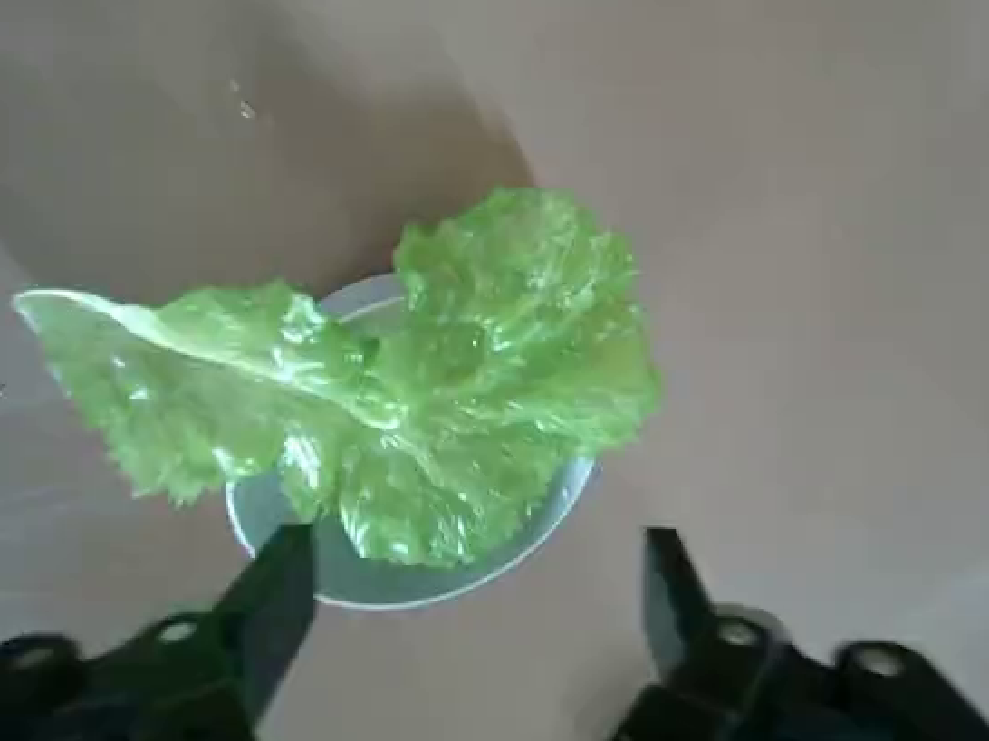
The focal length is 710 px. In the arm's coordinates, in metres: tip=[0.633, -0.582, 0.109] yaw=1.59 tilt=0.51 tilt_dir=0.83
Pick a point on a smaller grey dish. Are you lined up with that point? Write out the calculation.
Smaller grey dish: pixel (348, 582)
Where the gripper would land: (461, 505)
Error right in the picture ≈ -0.027 m
Error up in the picture ≈ -0.067 m
Picture right, in the arm's axes = (cos(yaw), sin(yaw)) = (cos(1.59), sin(1.59)) = (-0.019, 1.000)
Picture up, in the arm's axes = (-sin(yaw), cos(yaw)) = (-1.000, -0.019)
Move = error right · picture right + error up · picture up = -0.027 · (-0.019, 1.000) + (-0.067) · (-1.000, -0.019) = (0.068, -0.026) m
New position = tip + move = (0.633, -0.582) + (0.068, -0.026) = (0.701, -0.608) m
Distance to move = √(0.068² + (-0.026)²) = 0.073 m
Lined up (within 0.02 m)? 0.073 ≥ 0.02, so no
